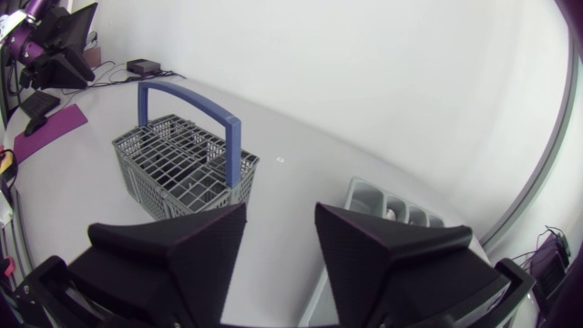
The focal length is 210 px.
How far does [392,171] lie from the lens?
64.4cm

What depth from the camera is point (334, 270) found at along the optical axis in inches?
3.05

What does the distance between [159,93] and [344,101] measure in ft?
2.38

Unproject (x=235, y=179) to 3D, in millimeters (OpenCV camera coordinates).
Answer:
(-59, 32, 252)

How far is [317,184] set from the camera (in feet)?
1.63

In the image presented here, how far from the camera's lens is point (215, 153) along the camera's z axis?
0.999ft

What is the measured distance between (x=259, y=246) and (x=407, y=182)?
546mm

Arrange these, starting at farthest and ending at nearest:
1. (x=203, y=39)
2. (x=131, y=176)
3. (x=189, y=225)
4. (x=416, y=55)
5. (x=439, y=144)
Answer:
(x=203, y=39) → (x=439, y=144) → (x=416, y=55) → (x=131, y=176) → (x=189, y=225)

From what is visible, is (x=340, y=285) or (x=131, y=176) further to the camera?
(x=131, y=176)

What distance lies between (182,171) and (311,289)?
0.850 feet

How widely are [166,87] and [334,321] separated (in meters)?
0.41

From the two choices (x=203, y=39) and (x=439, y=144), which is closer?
(x=439, y=144)

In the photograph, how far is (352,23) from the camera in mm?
547

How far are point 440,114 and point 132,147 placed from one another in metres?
0.83

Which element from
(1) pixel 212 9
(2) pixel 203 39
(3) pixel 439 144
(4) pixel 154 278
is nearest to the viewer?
(4) pixel 154 278

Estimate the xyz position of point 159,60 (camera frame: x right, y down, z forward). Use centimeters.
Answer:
(-72.4, -54.6, 97.1)

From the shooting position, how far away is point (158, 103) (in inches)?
25.58

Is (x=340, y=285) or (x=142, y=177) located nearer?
(x=340, y=285)

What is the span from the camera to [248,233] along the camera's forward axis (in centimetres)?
33.8

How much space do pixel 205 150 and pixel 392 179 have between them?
22.27 inches

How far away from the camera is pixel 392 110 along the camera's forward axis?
24.44 inches

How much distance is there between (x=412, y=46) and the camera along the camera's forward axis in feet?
1.63

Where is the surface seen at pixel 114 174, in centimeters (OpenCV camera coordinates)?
(-37.1, 4.6, 34.2)
